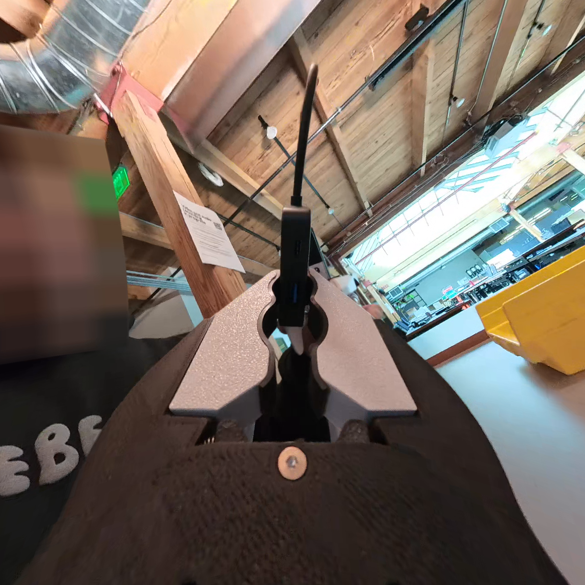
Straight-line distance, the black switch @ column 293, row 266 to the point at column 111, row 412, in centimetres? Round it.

approx 32 centimetres

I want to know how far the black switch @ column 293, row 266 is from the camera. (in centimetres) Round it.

11 centimetres.

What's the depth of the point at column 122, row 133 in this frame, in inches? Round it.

Somewhere near 59 inches.

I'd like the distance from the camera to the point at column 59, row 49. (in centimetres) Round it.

Close to 113 centimetres.

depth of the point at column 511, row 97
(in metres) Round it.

Looks like 4.12 metres.

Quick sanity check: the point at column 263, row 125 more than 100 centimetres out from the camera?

Yes

